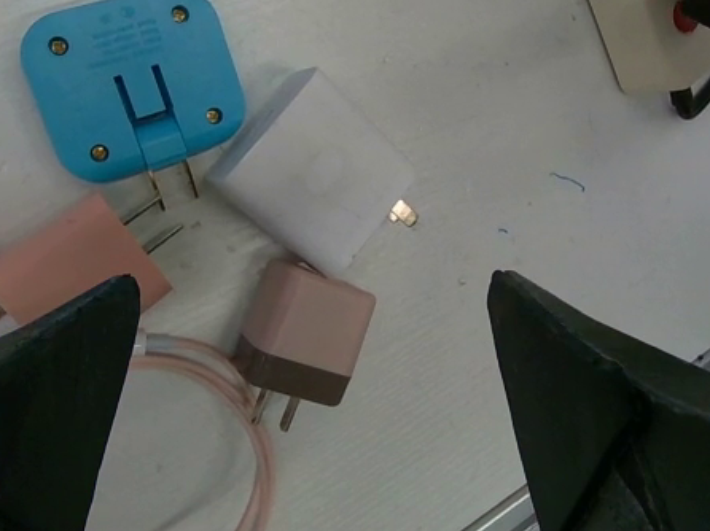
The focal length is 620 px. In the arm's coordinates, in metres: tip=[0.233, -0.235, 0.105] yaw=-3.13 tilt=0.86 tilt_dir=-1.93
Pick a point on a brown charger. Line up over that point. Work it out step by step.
Brown charger: pixel (300, 342)
Going straight down, the gripper lands at: (227, 230)
Error right in the picture: about 0.021 m
Error up in the picture: about -0.038 m
Picture right, in the arm's axes = (cos(yaw), sin(yaw)) = (cos(-3.13), sin(-3.13)) = (-1.000, -0.012)
Picture up, in the arm's axes = (-sin(yaw), cos(yaw)) = (0.012, -1.000)
Move = error right * picture right + error up * picture up = 0.021 * (-1.000, -0.012) + (-0.038) * (0.012, -1.000) = (-0.021, 0.038) m
New position = tip + move = (0.233, -0.235) + (-0.021, 0.038) = (0.212, -0.197) m
Length of the move = sqrt((-0.021)^2 + 0.038^2) = 0.043 m
Lined up before the move (within 0.02 m)? 0.043 >= 0.02, so no
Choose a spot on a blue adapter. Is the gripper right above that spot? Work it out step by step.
Blue adapter: pixel (132, 80)
Going straight down, the gripper lands at: (227, 230)
Error right in the picture: about -0.034 m
Error up in the picture: about 0.053 m
Picture right, in the arm's axes = (cos(yaw), sin(yaw)) = (cos(-3.13), sin(-3.13)) = (-1.000, -0.012)
Picture up, in the arm's axes = (-sin(yaw), cos(yaw)) = (0.012, -1.000)
Move = error right * picture right + error up * picture up = -0.034 * (-1.000, -0.012) + 0.053 * (0.012, -1.000) = (0.035, -0.053) m
New position = tip + move = (0.233, -0.235) + (0.035, -0.053) = (0.268, -0.288) m
Length of the move = sqrt(0.035^2 + (-0.053)^2) = 0.064 m
Lined up (within 0.02 m)? 0.064 >= 0.02, so no
